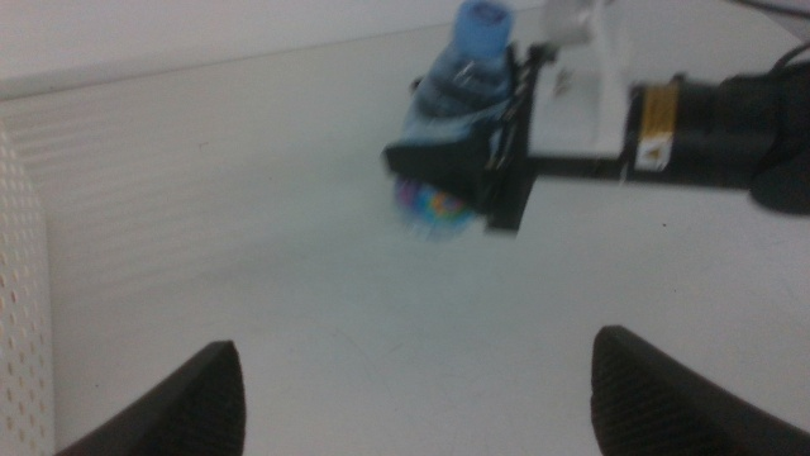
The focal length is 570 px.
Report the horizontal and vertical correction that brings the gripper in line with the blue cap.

0.045 metres right and 0.059 metres up

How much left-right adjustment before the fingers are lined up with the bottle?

0.032 metres right

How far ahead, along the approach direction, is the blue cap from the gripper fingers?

approximately 0.269 metres

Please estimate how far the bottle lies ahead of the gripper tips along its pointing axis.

approximately 0.263 metres

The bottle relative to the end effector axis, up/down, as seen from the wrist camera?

0.016 metres up

